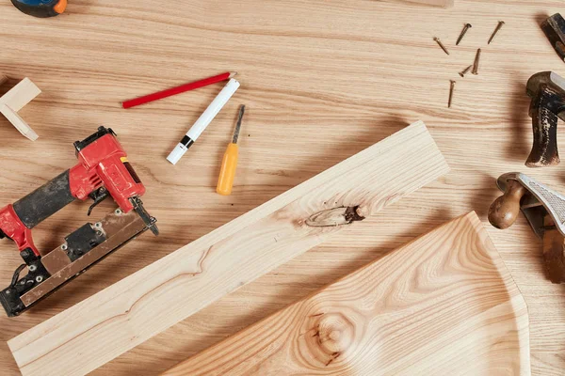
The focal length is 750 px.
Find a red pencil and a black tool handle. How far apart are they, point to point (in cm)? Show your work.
Red pencil: pixel (177, 89), depth ≈ 107.5 cm
Black tool handle: pixel (544, 129), depth ≈ 110.3 cm
Difference across the image ≈ 53.9 cm
Depth difference = 110.3 - 107.5 = 2.8 cm
Total distance = sqrt(difference across the image^2 + depth difference^2) = sqrt(53.9^2 + 2.8^2) = 54.0 cm
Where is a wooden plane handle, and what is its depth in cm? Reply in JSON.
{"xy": [507, 206], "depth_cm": 104.8}
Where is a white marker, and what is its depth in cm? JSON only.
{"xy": [203, 120], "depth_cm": 106.4}
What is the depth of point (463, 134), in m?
1.125
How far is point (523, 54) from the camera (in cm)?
115.7
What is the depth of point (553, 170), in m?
1.134
